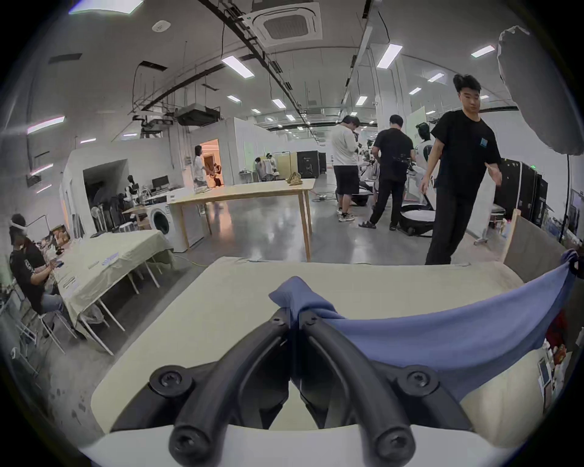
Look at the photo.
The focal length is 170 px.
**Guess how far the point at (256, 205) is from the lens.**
~4.35 m.

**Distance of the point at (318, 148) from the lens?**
~6.68 m.

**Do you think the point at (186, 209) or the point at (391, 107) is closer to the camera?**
The point at (186, 209).

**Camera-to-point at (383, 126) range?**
~4.17 m.

